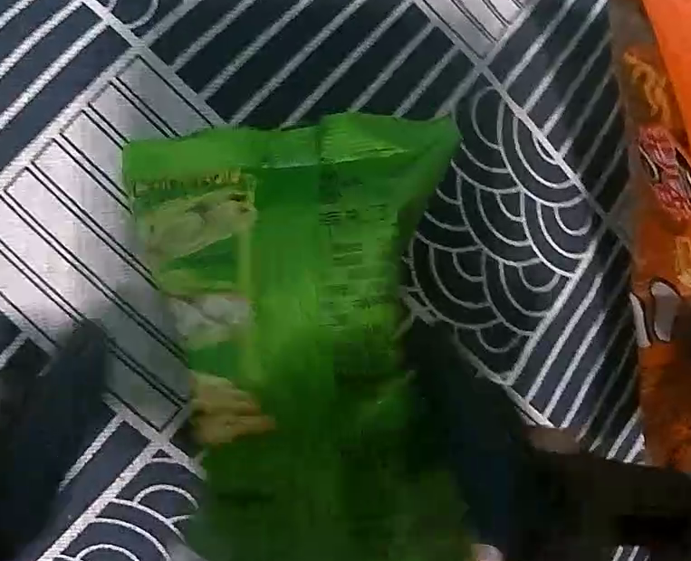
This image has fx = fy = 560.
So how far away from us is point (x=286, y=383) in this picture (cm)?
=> The depth is 11.5 cm.
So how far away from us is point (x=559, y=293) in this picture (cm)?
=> The depth is 18.2 cm.
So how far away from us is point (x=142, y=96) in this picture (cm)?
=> The depth is 12.9 cm.
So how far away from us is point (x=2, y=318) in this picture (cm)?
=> The depth is 12.0 cm.
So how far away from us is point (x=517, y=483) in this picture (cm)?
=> The depth is 8.1 cm.
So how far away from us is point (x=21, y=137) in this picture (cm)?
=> The depth is 11.8 cm.
